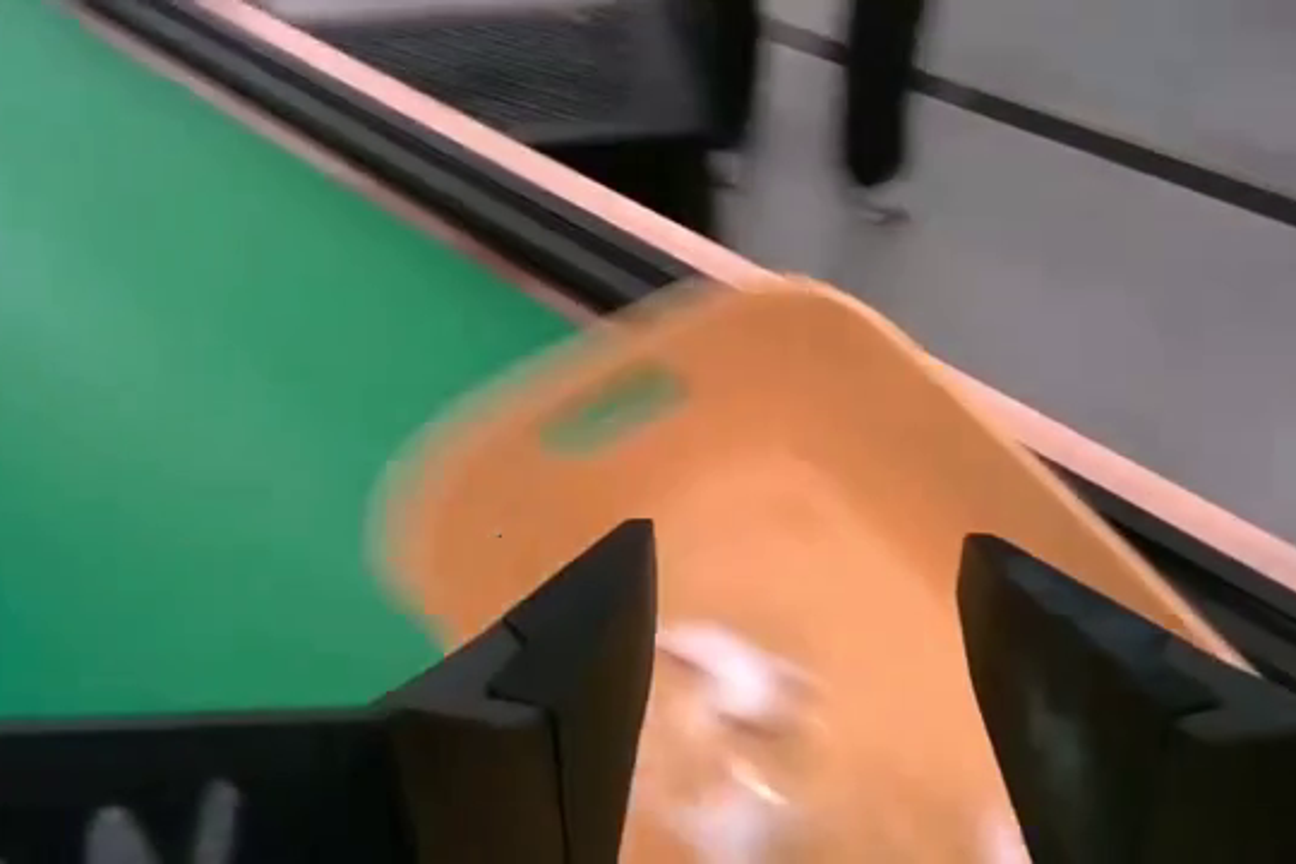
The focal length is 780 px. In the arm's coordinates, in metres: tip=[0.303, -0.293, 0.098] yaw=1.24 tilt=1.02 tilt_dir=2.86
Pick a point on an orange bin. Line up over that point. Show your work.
Orange bin: pixel (733, 685)
Going straight down, the gripper lands at: (816, 732)
Error right in the image ≈ -0.018 m
Error up in the image ≈ 0.010 m
Image right, in the arm's axes = (cos(yaw), sin(yaw)) = (cos(1.24), sin(1.24)) = (0.325, 0.946)
Image up, in the arm's axes = (-sin(yaw), cos(yaw)) = (-0.946, 0.325)
Move = error right × image right + error up × image up = -0.018 × (0.325, 0.946) + 0.010 × (-0.946, 0.325) = (-0.015, -0.014) m
Target = tip + move = (0.303, -0.293) + (-0.015, -0.014) = (0.288, -0.307) m
Length of the move = √((-0.015)² + (-0.014)²) = 0.021 m
Already lined up (within 0.02 m)? 0.021 ≥ 0.02, so no
